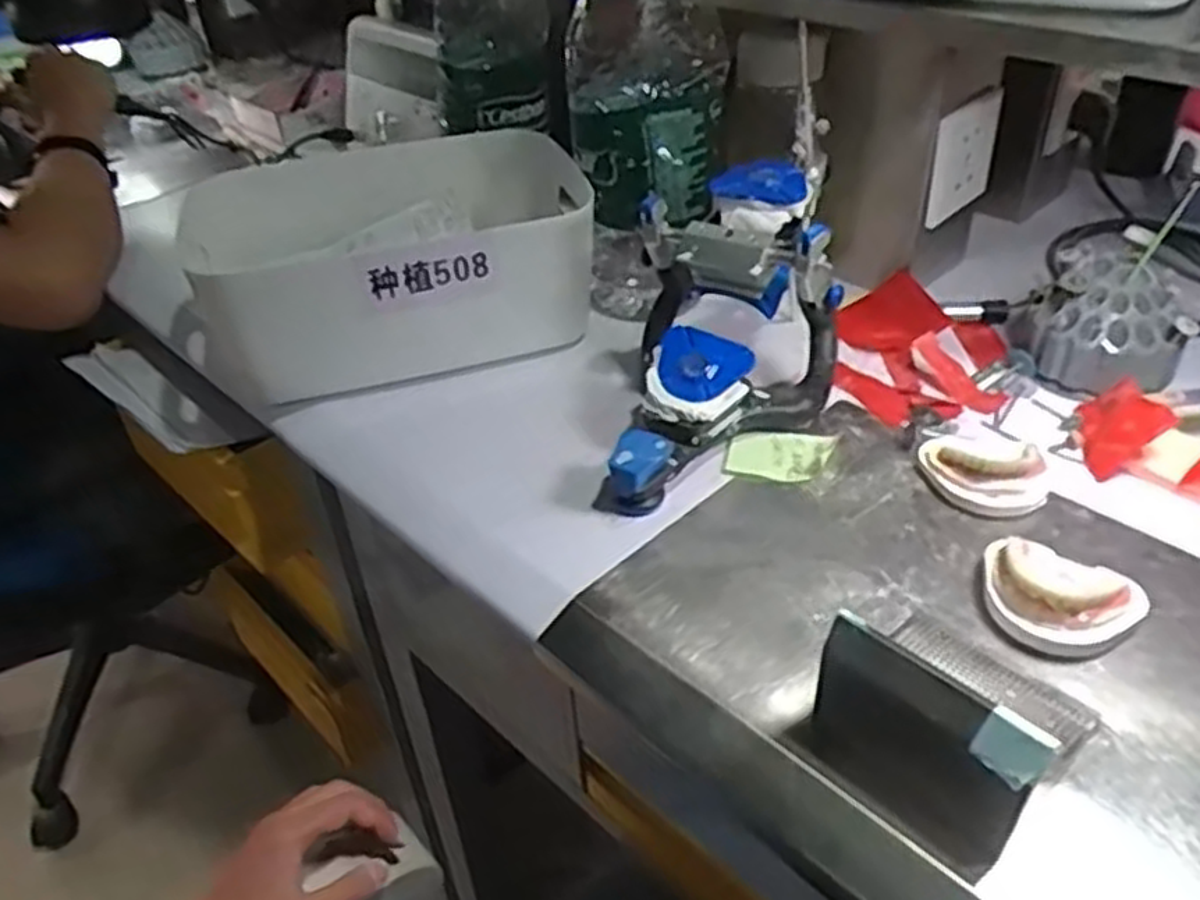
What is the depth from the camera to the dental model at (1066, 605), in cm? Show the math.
Edges: (981, 556), (1148, 616)
True span across the view ≈ 9.3 cm
Span in pixels = sqrt((1148 - 981)^2 + (616 - 556)^2) = 177 px
Focal length ≈ 920 px
Depth = focal length * true span / span in pixels = 920 * 9.3 / 177 = 48.3 cm
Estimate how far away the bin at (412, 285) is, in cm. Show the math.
Edges: (191, 291), (594, 219)
True span across the view ≈ 33.1 cm
Span in pixels = sqrt((594 - 191)^2 + (291 - 219)^2) = 409 px
Depth = focal length * true span / span in pixels = 920 * 33.1 / 409 = 74.5 cm
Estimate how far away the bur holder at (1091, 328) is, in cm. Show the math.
Edges: (1040, 380), (1156, 264)
True span across the view ≈ 11.3 cm
Span in pixels = sqrt((1156 - 1040)^2 + (380 - 264)^2) = 164 px
Depth = focal length * true span / span in pixels = 920 * 11.3 / 164 = 63.4 cm
